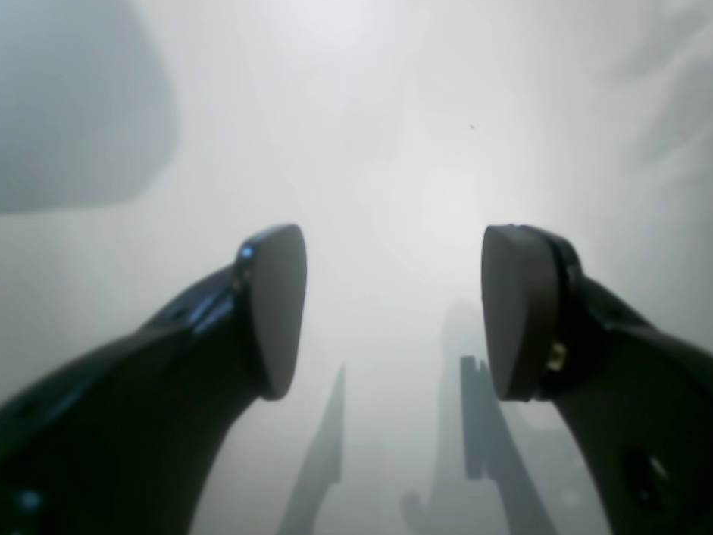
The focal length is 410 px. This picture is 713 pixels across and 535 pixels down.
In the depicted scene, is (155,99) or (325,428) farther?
(155,99)

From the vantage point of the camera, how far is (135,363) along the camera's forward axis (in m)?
0.066

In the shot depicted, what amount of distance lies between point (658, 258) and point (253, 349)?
0.530ft

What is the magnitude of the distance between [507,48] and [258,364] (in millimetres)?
200

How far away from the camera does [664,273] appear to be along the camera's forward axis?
154mm

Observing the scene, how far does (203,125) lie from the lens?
0.816 ft

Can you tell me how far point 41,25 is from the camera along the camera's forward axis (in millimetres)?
316

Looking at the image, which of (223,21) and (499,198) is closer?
(499,198)

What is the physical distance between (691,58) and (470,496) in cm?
21.8

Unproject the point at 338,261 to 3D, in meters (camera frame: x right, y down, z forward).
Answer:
(-0.008, -0.003, 0.200)

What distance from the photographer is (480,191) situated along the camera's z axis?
0.187 metres

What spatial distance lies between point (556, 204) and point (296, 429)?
152mm

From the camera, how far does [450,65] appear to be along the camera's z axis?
210 millimetres

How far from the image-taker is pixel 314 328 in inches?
7.65

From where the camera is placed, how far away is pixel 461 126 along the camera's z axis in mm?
199

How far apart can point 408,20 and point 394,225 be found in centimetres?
12.0

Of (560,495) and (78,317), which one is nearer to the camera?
(560,495)

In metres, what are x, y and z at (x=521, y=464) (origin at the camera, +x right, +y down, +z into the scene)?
(0.065, 0.077, 0.154)

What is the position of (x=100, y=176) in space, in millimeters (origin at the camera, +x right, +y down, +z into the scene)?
(-149, -54, 260)

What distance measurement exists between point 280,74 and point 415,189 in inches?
4.39

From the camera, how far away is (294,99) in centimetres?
23.5
